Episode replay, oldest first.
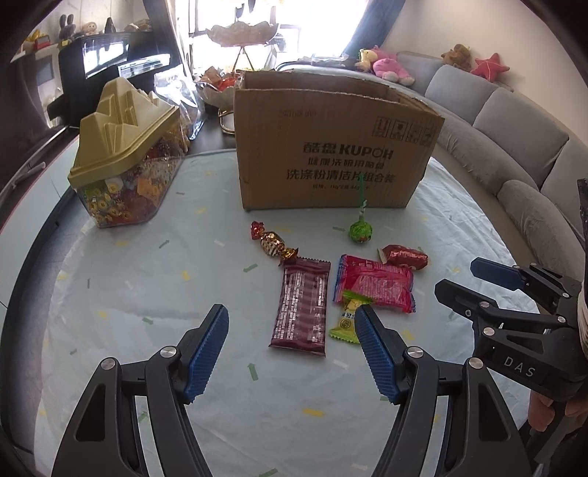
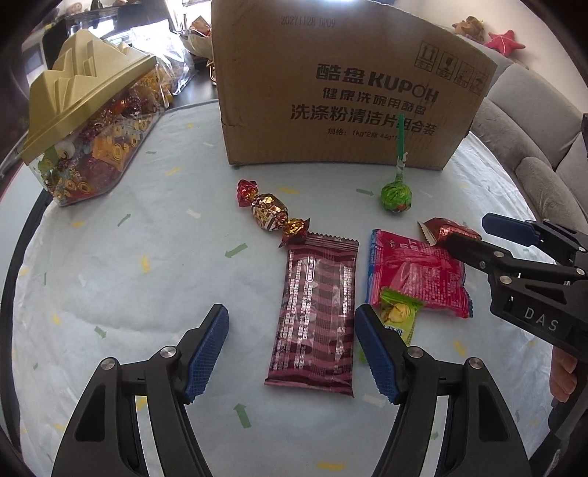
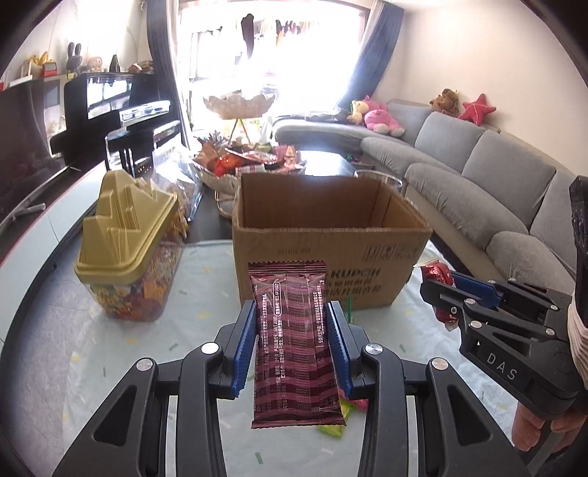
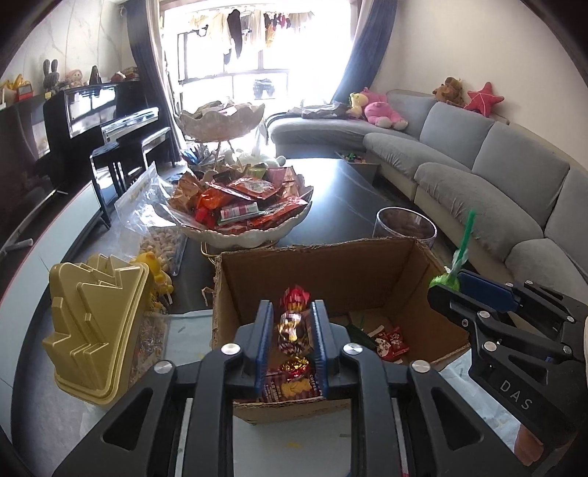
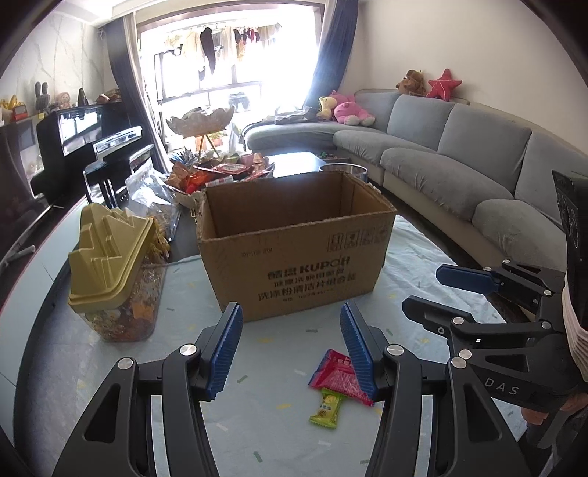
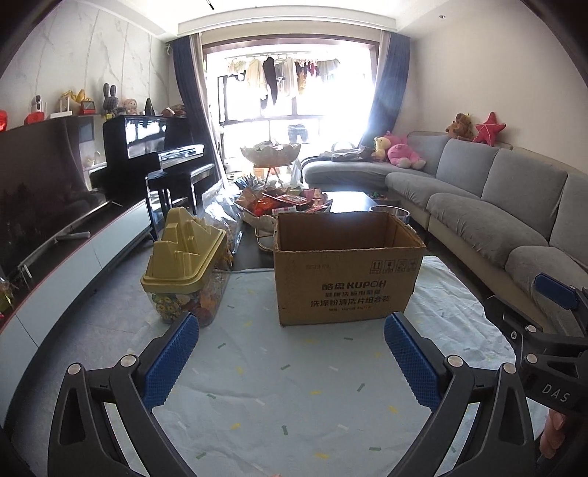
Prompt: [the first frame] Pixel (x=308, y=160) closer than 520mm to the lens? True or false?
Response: True

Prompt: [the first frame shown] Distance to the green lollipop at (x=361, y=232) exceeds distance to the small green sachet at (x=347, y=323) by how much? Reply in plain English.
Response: Behind the small green sachet at (x=347, y=323), at a greater camera distance, sits the green lollipop at (x=361, y=232), by 57mm.

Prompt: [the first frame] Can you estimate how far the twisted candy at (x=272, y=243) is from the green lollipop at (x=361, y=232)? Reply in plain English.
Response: A string stretched from the green lollipop at (x=361, y=232) to the twisted candy at (x=272, y=243) would measure 96mm.

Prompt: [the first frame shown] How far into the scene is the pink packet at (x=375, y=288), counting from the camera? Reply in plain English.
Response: As far as I can tell, the pink packet at (x=375, y=288) is 198mm from the camera.

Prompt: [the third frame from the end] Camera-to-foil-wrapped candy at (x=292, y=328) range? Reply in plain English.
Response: The estimated depth of the foil-wrapped candy at (x=292, y=328) from the camera is 112mm.

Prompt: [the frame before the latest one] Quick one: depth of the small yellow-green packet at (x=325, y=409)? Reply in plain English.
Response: The small yellow-green packet at (x=325, y=409) has a depth from the camera of 195mm.

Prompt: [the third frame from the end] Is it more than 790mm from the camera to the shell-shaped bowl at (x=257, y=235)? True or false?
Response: False

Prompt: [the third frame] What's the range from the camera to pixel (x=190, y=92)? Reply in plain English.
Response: The estimated depth of pixel (x=190, y=92) from the camera is 2981mm.

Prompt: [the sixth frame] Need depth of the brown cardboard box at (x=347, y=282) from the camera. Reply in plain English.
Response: Measured from the camera, the brown cardboard box at (x=347, y=282) is 328mm away.

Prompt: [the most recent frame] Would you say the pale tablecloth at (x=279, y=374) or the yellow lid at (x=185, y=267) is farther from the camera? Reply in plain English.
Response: For the pale tablecloth at (x=279, y=374) versus the yellow lid at (x=185, y=267), the deeper object is the yellow lid.

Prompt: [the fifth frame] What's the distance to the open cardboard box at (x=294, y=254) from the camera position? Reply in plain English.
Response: The z-distance from the camera to the open cardboard box at (x=294, y=254) is 247mm.

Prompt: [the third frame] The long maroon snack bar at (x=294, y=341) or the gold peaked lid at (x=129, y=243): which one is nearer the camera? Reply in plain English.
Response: The long maroon snack bar at (x=294, y=341) and the gold peaked lid at (x=129, y=243) differ in depth, and the closer of them is the long maroon snack bar.

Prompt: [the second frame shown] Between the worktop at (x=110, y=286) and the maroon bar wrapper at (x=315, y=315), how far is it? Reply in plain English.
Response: The distance from the maroon bar wrapper at (x=315, y=315) to the worktop at (x=110, y=286) is 146mm.

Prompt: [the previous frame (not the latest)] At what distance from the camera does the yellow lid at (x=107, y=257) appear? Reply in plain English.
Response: The yellow lid at (x=107, y=257) is at a depth of 231mm.

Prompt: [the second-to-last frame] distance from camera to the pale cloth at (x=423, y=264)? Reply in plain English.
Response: Measured from the camera, the pale cloth at (x=423, y=264) is 386mm away.

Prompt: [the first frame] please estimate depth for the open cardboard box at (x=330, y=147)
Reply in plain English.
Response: The image puts the open cardboard box at (x=330, y=147) at a depth of 213mm.

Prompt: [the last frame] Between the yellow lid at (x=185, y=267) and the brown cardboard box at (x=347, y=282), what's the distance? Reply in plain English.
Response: Taking depth into account, the yellow lid at (x=185, y=267) and the brown cardboard box at (x=347, y=282) are 255mm apart.

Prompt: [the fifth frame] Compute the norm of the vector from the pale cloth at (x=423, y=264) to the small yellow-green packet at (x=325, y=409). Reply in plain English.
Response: distance from the pale cloth at (x=423, y=264) to the small yellow-green packet at (x=325, y=409) is roughly 323mm

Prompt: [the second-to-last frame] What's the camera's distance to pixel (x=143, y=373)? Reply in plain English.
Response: The image puts pixel (x=143, y=373) at a depth of 62mm.

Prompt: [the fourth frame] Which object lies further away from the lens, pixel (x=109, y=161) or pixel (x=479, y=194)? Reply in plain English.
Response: As for pixel (x=109, y=161) and pixel (x=479, y=194), the farther away is pixel (x=109, y=161).

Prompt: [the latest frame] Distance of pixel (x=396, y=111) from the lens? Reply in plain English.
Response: Pixel (x=396, y=111) is at a depth of 2296mm.

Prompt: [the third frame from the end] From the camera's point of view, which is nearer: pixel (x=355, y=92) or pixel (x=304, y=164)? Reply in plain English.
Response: Looking at pixel (x=355, y=92) and pixel (x=304, y=164), the camera sits closer to pixel (x=304, y=164).

